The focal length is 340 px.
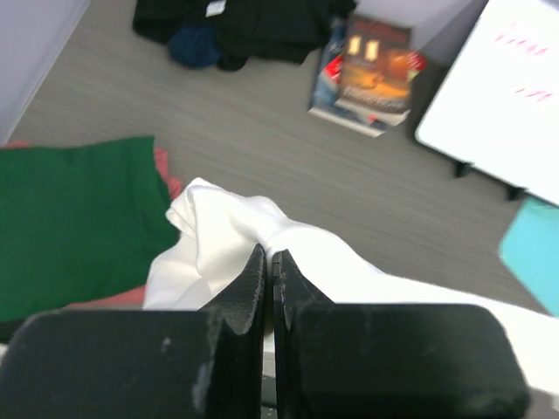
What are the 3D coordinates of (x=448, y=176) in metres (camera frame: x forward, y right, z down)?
(0.689, 0.340, -0.070)

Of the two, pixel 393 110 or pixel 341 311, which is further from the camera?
pixel 393 110

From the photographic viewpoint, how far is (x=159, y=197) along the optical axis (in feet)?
1.406

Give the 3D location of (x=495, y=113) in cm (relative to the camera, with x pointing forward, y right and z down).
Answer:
(64.1, 40.7, -18.6)

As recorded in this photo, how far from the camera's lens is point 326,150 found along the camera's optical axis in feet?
2.015

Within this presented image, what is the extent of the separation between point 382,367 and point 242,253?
0.447ft

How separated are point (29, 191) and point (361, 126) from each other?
0.519m

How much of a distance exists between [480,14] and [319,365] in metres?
0.730

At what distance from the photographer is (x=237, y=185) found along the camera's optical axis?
55.0 cm

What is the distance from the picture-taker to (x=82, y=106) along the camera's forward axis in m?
0.501

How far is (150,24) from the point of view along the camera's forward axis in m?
0.534

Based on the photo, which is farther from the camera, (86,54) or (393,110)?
(393,110)

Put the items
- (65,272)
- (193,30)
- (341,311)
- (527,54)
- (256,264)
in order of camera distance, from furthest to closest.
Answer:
(527,54) → (193,30) → (65,272) → (256,264) → (341,311)

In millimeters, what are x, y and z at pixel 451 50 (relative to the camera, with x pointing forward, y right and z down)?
(714, 359, -340)

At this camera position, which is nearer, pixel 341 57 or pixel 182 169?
pixel 182 169

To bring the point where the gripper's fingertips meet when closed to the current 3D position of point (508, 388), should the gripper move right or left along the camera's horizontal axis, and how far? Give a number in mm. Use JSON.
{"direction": "right", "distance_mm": 23}

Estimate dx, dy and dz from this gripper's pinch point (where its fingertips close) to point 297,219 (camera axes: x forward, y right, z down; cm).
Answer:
(42.0, 3.2, -0.5)

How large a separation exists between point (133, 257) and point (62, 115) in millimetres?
252

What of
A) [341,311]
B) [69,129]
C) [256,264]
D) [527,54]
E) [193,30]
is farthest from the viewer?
[527,54]

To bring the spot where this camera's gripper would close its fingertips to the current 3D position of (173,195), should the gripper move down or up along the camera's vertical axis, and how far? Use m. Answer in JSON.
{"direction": "up", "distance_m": 0.041}

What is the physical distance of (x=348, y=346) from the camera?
32mm

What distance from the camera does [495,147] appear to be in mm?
667

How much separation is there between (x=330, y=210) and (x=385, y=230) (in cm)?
11.2

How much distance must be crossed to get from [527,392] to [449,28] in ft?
2.646

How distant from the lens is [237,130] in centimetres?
57.0

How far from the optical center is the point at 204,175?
537mm

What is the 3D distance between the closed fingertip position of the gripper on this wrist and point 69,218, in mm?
348
